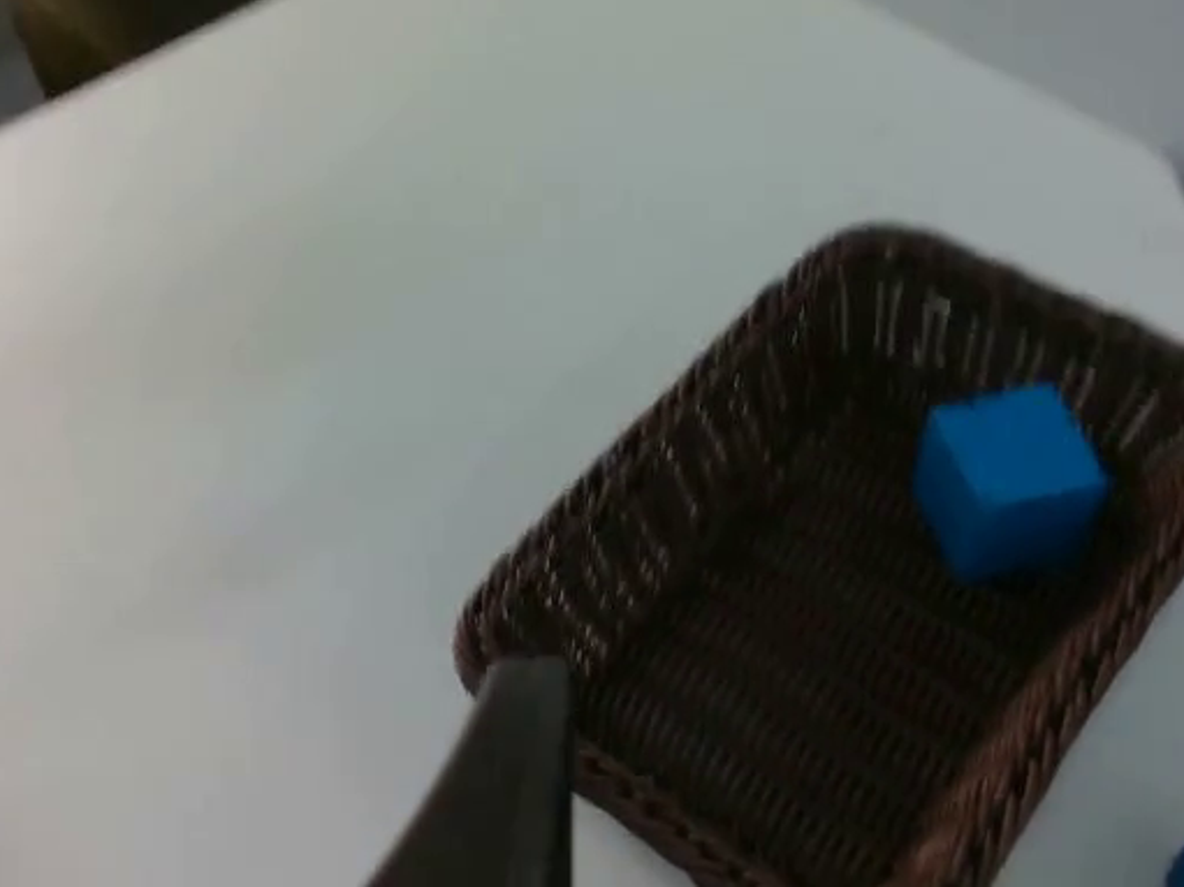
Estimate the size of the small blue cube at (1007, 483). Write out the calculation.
Physical size ≈ 7.3 cm
Opposite edges: (920, 505), (1098, 462)
Apparent size = √((1098 − 920)² + (505 − 462)²) = 183 px
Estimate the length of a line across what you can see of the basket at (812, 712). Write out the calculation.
Physical size ≈ 18.9 cm
Opposite edges: (641, 422), (1090, 708)
Apparent size = √((1090 − 641)² + (708 − 422)²) = 532 px
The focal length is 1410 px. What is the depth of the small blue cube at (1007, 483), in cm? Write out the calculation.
Distance from the camera = focal length × physical size / apparent size = 1410 × 7.3 / 183 = 56.2 cm
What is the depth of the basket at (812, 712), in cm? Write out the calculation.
Distance from the camera = focal length × physical size / apparent size = 1410 × 18.9 / 532 = 50.1 cm
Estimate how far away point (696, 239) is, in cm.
73.6
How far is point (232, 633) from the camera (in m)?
0.590
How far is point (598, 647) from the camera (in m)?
0.548
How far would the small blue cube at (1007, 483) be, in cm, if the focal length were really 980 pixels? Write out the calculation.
Distance from the camera = focal length × physical size / apparent size = 980 × 7.3 / 183 = 39.1 cm
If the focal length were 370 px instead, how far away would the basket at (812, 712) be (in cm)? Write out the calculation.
Distance from the camera = focal length × physical size / apparent size = 370 × 18.9 / 532 = 13.1 cm
